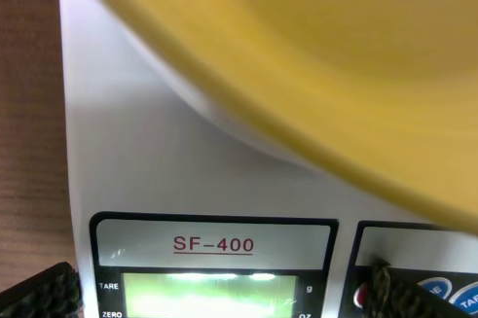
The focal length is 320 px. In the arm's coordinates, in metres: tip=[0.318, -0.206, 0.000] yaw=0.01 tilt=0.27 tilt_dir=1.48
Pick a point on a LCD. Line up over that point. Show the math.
LCD: at (223, 300)
Going straight down, the gripper lands at: (226, 287)
Gap right in the picture: about -0.001 m
Gap up in the picture: about -0.004 m
Picture right, in the arm's axes = (cos(yaw), sin(yaw)) = (cos(0.01), sin(0.01)) = (1.000, 0.010)
Picture up, in the arm's axes = (-sin(yaw), cos(yaw)) = (-0.010, 1.000)
Move = gap right * picture right + gap up * picture up = -0.001 * (1.000, 0.010) + (-0.004) * (-0.010, 1.000) = (-0.001, -0.004) m
Target = tip + move = (0.318, -0.206) + (-0.001, -0.004) = (0.317, -0.210) m
Length of the move = sqrt((-0.001)^2 + (-0.004)^2) = 0.004 m
Lined up to begin with (within 0.02 m)? 0.004 < 0.02, so yes
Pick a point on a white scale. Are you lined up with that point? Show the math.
White scale: at (217, 229)
Going straight down, the gripper lands at: (226, 287)
Gap right in the picture: about -0.003 m
Gap up in the picture: about 0.020 m
Picture right, in the arm's axes = (cos(yaw), sin(yaw)) = (cos(0.01), sin(0.01)) = (1.000, 0.010)
Picture up, in the arm's axes = (-sin(yaw), cos(yaw)) = (-0.010, 1.000)
Move = gap right * picture right + gap up * picture up = -0.003 * (1.000, 0.010) + 0.020 * (-0.010, 1.000) = (-0.003, 0.020) m
Target = tip + move = (0.318, -0.206) + (-0.003, 0.020) = (0.315, -0.186) m
Length of the move = sqrt((-0.003)^2 + 0.020^2) = 0.02022 m
Lined up (within 0.02 m)? 0.02022 >= 0.02, so no
